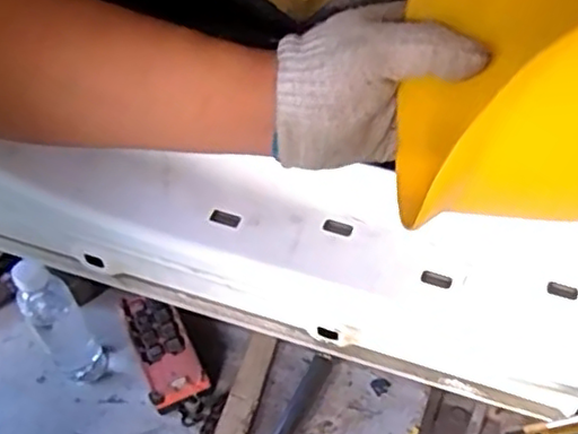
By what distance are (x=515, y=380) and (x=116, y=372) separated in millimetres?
622

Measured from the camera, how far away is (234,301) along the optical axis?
515 millimetres

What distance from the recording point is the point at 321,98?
1.323ft

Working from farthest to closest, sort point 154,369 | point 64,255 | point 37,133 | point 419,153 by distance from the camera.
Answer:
point 154,369
point 64,255
point 37,133
point 419,153

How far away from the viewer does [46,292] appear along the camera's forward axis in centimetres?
82.5

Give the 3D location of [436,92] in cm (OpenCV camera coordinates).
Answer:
(8.5, -7.1, 39.9)

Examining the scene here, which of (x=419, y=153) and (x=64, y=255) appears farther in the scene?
(x=64, y=255)

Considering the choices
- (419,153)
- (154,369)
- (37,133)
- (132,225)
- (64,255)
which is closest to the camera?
(419,153)

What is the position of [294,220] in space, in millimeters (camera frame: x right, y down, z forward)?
(4, 3, 474)

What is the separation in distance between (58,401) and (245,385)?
0.23m

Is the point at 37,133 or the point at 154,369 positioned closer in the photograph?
the point at 37,133

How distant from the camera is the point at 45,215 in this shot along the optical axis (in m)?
0.51

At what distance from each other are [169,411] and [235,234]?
477 millimetres

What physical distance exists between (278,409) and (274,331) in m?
0.36

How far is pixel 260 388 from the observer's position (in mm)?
886

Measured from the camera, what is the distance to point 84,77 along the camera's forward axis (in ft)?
1.36

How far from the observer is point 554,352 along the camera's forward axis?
41.8cm

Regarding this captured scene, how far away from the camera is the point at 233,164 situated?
1.654 feet

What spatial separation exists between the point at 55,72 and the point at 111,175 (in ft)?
0.34

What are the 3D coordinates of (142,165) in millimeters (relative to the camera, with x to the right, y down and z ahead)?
(-100, -35, 511)

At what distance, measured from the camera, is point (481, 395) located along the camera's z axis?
1.596 ft

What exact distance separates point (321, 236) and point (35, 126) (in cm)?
17.9

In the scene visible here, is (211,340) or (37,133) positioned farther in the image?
(211,340)
